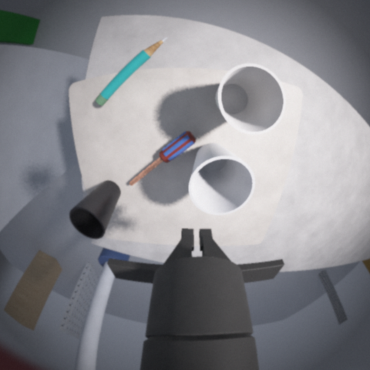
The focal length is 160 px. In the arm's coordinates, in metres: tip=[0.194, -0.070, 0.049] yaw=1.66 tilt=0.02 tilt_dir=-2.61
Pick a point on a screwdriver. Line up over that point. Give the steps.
Screwdriver: at (169, 152)
Where the gripper would land: (194, 193)
Error right in the picture ≈ -0.037 m
Error up in the picture ≈ 0.030 m
Picture right, in the arm's axes = (cos(yaw), sin(yaw)) = (cos(1.66), sin(1.66)) = (-0.089, 0.996)
Picture up, in the arm's axes = (-sin(yaw), cos(yaw)) = (-0.996, -0.089)
Move = error right × picture right + error up × picture up = -0.037 × (-0.089, 0.996) + 0.030 × (-0.996, -0.089) = (-0.027, -0.040) m
New position = tip + move = (0.194, -0.070) + (-0.027, -0.040) = (0.167, -0.110) m
Length of the move = √((-0.027)² + (-0.040)²) = 0.048 m
Lined up before the move (within 0.02 m)? 0.048 ≥ 0.02, so no
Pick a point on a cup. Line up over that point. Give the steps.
Cup: at (219, 180)
Where the gripper would land: (194, 193)
Error right in the picture ≈ 0.041 m
Error up in the picture ≈ -0.011 m, ignoring height (the point only appears above the landing spot because of the viewpoint)
Picture right, in the arm's axes = (cos(yaw), sin(yaw)) = (cos(1.66), sin(1.66)) = (-0.089, 0.996)
Picture up, in the arm's axes = (-sin(yaw), cos(yaw)) = (-0.996, -0.089)
Move = error right × picture right + error up × picture up = 0.041 × (-0.089, 0.996) + (-0.011) × (-0.996, -0.089) = (0.007, 0.042) m
New position = tip + move = (0.194, -0.070) + (0.007, 0.042) = (0.201, -0.028) m
Length of the move = √(0.007² + 0.042²) = 0.043 m
Lined up before the move (within 0.02 m)? 0.043 ≥ 0.02, so no
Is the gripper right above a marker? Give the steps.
Marker: at (127, 73)
Where the gripper would land: (194, 193)
Error right in the picture ≈ -0.099 m
Error up in the picture ≈ 0.155 m
Picture right, in the arm's axes = (cos(yaw), sin(yaw)) = (cos(1.66), sin(1.66)) = (-0.089, 0.996)
Picture up, in the arm's axes = (-sin(yaw), cos(yaw)) = (-0.996, -0.089)
Move = error right × picture right + error up × picture up = -0.099 × (-0.089, 0.996) + 0.155 × (-0.996, -0.089) = (-0.146, -0.112) m
New position = tip + move = (0.194, -0.070) + (-0.146, -0.112) = (0.048, -0.182) m
Length of the move = √((-0.146)² + (-0.112)²) = 0.184 m
Lined up (within 0.02 m)? 0.184 ≥ 0.02, so no
